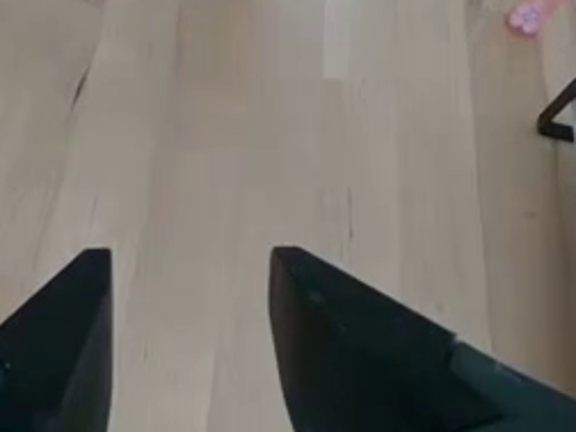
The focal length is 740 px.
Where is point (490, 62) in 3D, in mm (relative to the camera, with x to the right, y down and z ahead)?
(126, -100, 501)

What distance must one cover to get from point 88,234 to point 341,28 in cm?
22.1

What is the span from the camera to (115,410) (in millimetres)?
344

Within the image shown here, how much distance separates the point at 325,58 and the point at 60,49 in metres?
0.168

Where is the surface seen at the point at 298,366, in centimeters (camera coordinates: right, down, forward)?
(0.1, 2.0, 10.4)

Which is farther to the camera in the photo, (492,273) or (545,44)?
(545,44)

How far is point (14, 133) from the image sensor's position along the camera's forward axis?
0.399 metres

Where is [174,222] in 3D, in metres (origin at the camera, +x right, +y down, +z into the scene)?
(-0.062, 0.004, 0.397)

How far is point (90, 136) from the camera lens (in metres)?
0.410

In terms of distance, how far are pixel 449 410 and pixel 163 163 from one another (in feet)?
1.171

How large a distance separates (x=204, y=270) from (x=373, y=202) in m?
0.107

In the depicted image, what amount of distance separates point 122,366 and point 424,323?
0.293 m

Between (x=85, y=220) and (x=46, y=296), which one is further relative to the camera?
(x=85, y=220)

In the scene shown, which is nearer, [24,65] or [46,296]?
[46,296]

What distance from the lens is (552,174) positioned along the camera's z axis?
0.469 metres

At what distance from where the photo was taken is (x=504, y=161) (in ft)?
1.528

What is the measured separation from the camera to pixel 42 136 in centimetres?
40.2

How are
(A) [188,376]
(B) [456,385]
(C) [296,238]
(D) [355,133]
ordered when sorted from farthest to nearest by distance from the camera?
1. (D) [355,133]
2. (C) [296,238]
3. (A) [188,376]
4. (B) [456,385]

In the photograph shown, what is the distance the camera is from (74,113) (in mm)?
415

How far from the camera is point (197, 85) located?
44.3cm

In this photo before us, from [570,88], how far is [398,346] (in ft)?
1.356

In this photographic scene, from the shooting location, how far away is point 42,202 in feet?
1.259

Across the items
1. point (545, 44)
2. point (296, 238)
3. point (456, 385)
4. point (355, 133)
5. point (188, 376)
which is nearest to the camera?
point (456, 385)
